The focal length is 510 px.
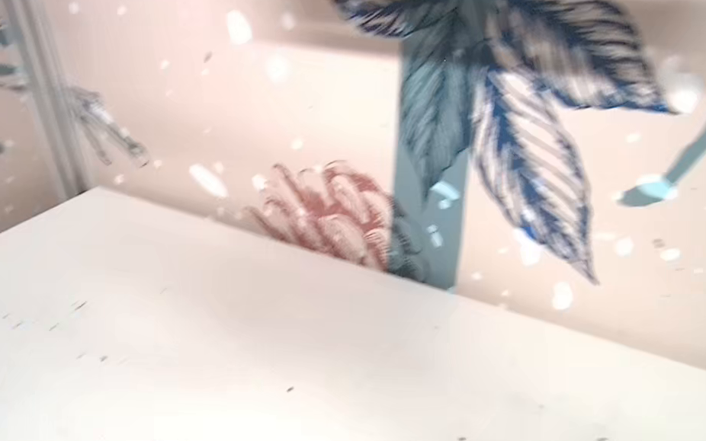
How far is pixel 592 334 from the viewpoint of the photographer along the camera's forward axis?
21.02 inches

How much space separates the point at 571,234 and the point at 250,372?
0.338m

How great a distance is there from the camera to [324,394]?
1.471ft

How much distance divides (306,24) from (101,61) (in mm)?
342

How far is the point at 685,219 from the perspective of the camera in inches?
18.20

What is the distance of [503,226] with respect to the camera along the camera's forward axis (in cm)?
54.5

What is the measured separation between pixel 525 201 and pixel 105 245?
52.1cm

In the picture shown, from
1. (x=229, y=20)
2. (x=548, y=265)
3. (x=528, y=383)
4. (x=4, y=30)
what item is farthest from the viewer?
(x=4, y=30)

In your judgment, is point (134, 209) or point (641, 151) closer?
point (641, 151)

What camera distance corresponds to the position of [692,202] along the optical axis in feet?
1.495

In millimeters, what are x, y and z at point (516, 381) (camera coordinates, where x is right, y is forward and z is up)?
(151, 462, -140)

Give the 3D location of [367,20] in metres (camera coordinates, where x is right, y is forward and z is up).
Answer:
(0.015, 0.541, 0.184)

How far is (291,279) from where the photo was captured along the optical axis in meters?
0.605

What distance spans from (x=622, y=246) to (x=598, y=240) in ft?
0.072

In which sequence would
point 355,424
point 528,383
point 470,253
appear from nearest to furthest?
point 355,424, point 528,383, point 470,253

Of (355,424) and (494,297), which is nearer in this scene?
(355,424)

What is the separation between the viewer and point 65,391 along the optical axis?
452mm

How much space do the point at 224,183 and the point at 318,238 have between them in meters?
0.154

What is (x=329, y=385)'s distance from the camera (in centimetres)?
45.8

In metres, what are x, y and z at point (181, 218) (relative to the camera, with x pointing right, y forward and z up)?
(-0.243, 0.730, -0.001)

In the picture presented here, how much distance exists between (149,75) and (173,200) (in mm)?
167

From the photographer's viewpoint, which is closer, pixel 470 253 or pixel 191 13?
pixel 470 253

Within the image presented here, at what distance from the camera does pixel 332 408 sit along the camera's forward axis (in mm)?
435
